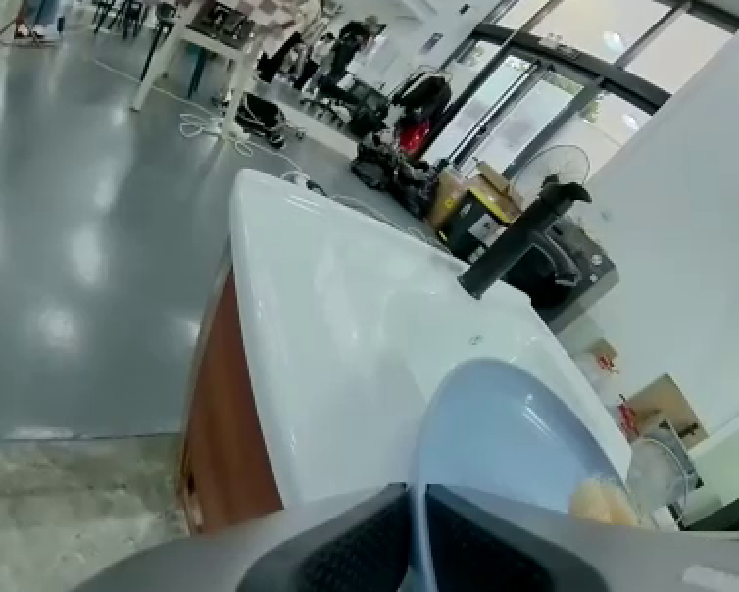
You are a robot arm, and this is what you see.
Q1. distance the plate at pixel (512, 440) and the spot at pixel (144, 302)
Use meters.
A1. It's about 0.783 m.

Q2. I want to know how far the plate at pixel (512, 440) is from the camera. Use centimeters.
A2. About 15.2 cm from the camera.

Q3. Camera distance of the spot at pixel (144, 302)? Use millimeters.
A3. Maybe 630 mm.

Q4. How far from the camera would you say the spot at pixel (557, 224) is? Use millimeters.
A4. Close to 1749 mm.

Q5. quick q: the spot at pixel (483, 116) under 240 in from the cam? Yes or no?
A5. Yes.

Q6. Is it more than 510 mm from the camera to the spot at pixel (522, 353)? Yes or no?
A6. No.

